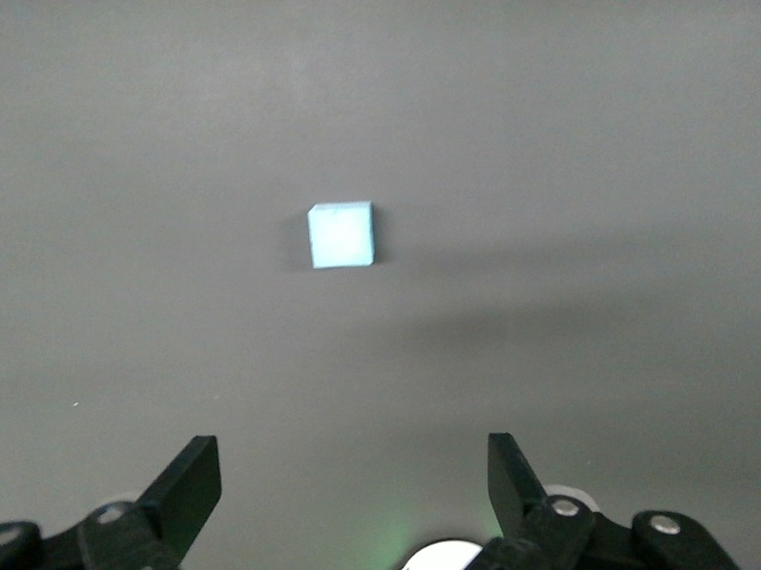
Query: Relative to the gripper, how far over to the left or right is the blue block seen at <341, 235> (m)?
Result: The left/right gap between the gripper fingers and the blue block seen at <341, 235> measures 0.033 m left.
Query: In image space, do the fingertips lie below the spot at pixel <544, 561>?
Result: No.
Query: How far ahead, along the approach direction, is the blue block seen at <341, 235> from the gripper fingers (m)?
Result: Depth-wise, along the approach, the blue block seen at <341, 235> lies in front of the fingers by 0.311 m.
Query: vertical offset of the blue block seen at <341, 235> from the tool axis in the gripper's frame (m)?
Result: The up/down move of the end effector in its own frame that lines it up with the blue block seen at <341, 235> is 0.090 m up.
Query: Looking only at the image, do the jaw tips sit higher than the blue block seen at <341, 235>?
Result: No.
